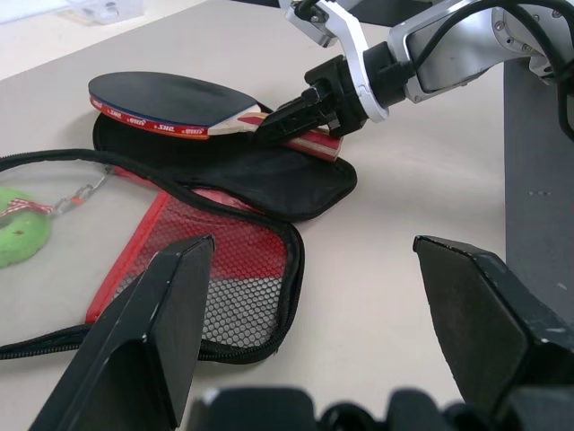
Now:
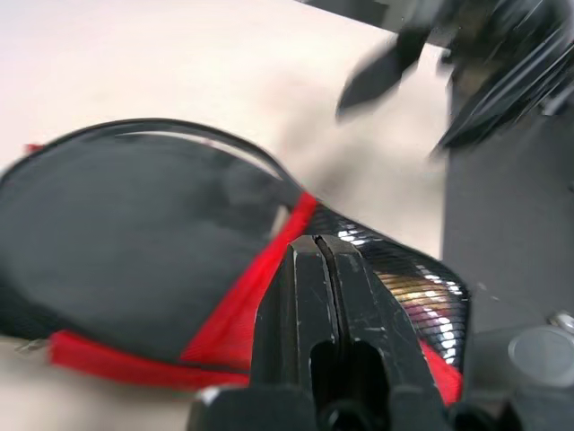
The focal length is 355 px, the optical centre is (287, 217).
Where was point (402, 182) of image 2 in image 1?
[457, 178]
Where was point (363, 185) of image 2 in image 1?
[420, 184]
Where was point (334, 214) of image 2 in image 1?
moved
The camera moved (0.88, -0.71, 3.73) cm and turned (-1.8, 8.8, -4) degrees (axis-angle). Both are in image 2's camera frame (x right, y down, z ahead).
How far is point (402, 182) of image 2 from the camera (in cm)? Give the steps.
Same point in image 1: (457, 178)
Lens distortion: small
With the camera's turn undone = (457, 178) rotated by (1.8, -8.8, 4) degrees = (397, 179)
Parallax in x = 397 - 402 = -5 px, too small to triangulate
Estimated depth ≈ 30.6 cm
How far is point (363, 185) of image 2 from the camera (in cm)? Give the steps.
Same point in image 1: (420, 184)
Lens distortion: small
With the camera's turn undone = (420, 184) rotated by (1.8, -8.8, 4) degrees = (363, 182)
Parallax in y = 182 - 185 = -3 px, too small to triangulate
Estimated depth ≈ 29.4 cm
